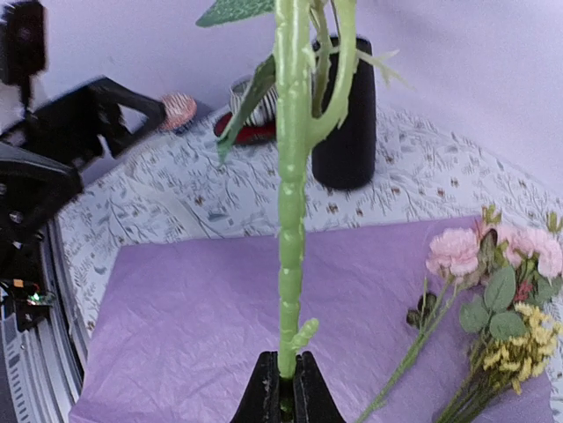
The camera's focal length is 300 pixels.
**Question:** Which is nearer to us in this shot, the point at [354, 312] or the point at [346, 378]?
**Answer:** The point at [346, 378]

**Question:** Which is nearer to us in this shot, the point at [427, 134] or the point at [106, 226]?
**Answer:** The point at [106, 226]

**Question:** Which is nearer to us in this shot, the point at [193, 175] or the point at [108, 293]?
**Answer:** The point at [108, 293]

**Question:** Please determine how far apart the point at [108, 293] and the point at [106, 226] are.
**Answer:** 0.139 metres

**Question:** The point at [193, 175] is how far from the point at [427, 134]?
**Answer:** 0.446 metres

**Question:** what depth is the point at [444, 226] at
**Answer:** 0.377 metres

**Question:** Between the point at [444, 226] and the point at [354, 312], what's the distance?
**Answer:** 0.183 metres

